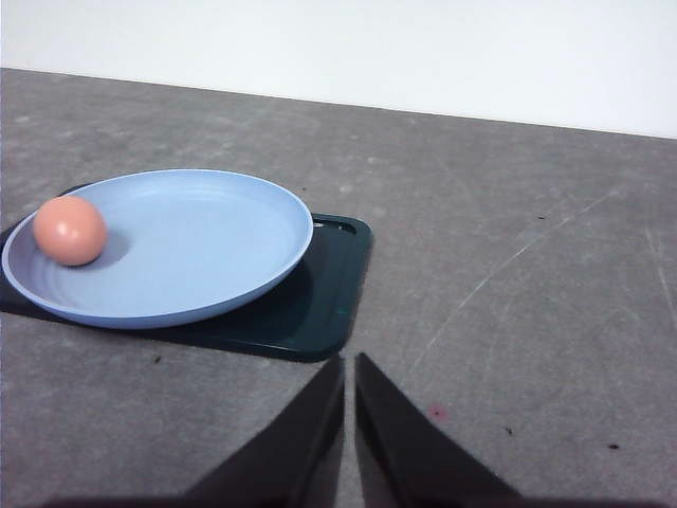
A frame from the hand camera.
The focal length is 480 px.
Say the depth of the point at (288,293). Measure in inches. 13
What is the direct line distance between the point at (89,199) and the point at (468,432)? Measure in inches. 13
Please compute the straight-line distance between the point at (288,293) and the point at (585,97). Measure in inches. 21
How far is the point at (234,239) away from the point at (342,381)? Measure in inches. 11
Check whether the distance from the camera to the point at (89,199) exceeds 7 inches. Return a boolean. True
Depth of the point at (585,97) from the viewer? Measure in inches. 25
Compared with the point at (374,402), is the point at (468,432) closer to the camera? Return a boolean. False
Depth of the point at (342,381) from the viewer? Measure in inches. 4
